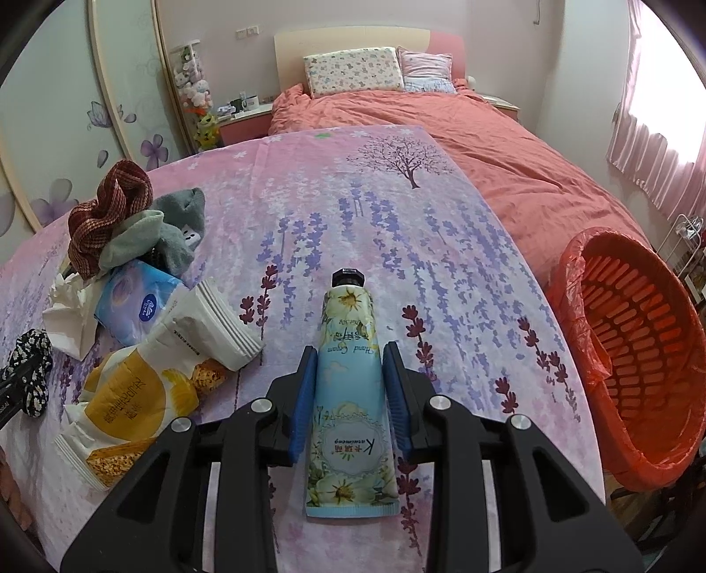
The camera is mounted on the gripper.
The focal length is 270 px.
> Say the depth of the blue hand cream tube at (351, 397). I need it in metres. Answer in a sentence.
The estimated depth of the blue hand cream tube at (351, 397) from the camera is 0.097 m.
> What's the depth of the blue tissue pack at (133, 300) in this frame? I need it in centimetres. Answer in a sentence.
The blue tissue pack at (133, 300) lies at roughly 12.6 cm from the camera.
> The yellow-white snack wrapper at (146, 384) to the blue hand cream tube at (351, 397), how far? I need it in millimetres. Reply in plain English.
Straight-line distance, the yellow-white snack wrapper at (146, 384) to the blue hand cream tube at (351, 397): 94 mm.
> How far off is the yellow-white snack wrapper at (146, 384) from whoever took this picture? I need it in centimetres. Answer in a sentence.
From where the picture was taken, the yellow-white snack wrapper at (146, 384) is about 9.3 cm away.
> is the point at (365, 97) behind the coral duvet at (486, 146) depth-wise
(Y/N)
Y
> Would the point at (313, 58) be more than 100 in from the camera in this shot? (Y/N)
N
